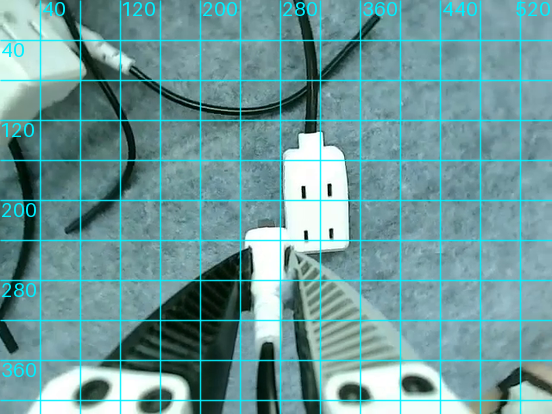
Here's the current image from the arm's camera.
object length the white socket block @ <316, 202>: 6 cm
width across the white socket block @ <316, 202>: 3 cm
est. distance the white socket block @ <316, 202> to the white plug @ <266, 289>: 7 cm
